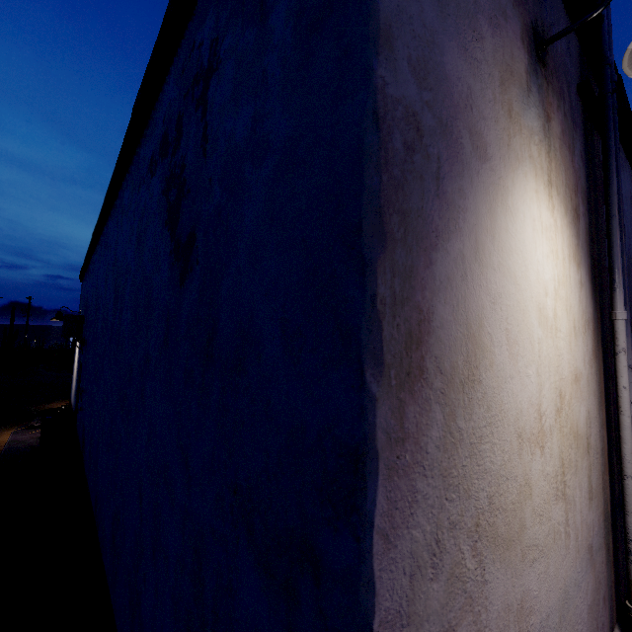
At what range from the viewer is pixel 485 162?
102 cm

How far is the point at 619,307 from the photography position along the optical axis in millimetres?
1840

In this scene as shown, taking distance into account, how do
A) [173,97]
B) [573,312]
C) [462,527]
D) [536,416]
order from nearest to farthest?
[462,527] < [536,416] < [573,312] < [173,97]

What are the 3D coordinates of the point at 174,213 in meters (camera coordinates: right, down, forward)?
(-0.85, -0.61, 1.89)

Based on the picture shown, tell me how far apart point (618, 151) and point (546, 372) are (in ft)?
6.00

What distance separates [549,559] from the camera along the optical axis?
1.20m

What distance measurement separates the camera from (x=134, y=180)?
10.7 feet

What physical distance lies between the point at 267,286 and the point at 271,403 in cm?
34

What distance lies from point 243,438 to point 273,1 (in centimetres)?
147

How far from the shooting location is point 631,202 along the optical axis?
3.30 meters

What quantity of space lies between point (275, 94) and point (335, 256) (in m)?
0.67

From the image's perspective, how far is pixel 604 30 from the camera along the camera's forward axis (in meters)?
2.00

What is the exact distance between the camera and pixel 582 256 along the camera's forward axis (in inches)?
70.6

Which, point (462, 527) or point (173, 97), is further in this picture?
point (173, 97)

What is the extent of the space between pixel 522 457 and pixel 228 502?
101cm

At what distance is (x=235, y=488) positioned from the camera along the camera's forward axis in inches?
39.7

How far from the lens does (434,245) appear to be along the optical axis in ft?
2.61

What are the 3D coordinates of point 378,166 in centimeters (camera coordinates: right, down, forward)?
(13, -32, 67)

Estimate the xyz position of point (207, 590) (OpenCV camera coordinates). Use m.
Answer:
(-0.38, 0.96, 1.11)

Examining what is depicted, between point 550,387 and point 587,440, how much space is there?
64cm

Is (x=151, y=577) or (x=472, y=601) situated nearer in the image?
(x=472, y=601)

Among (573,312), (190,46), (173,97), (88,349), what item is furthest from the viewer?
(88,349)

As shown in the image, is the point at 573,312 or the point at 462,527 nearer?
the point at 462,527
